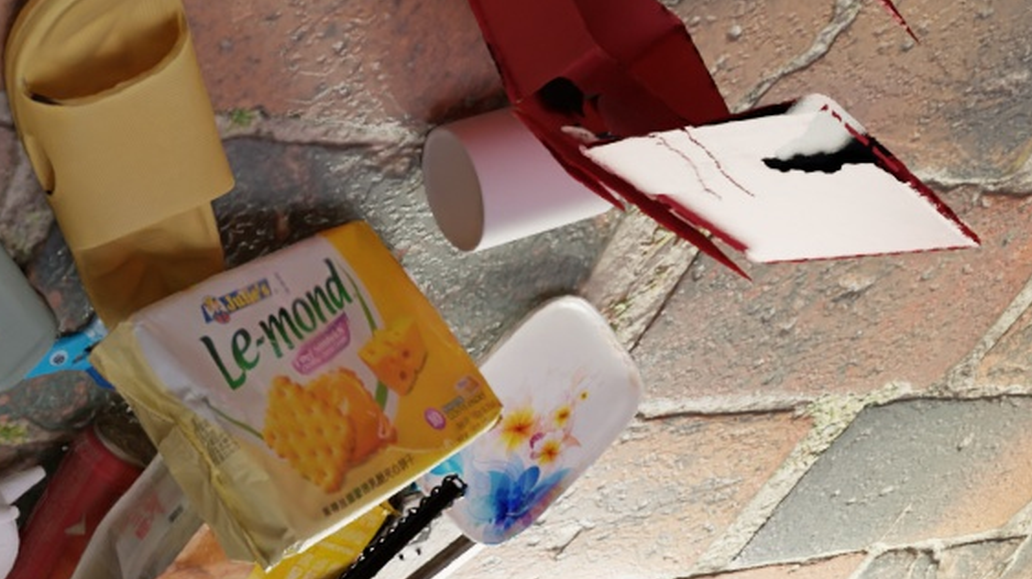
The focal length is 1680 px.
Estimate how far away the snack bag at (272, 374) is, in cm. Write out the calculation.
Edges: (166, 466), (422, 290)
Physical size ≈ 18.1 cm
Apparent size = √((422 - 166)² + (466 - 290)²) = 311 px
Distance from the camera = focal length · physical size / apparent size = 1680 · 18.1 / 311 = 97.8 cm
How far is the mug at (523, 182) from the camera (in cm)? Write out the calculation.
Edges: (443, 237), (594, 192)
Physical size ≈ 9.7 cm
Apparent size = √((594 - 443)² + (237 - 192)²) = 158 px
Distance from the camera = focal length · physical size / apparent size = 1680 · 9.7 / 158 = 103.1 cm
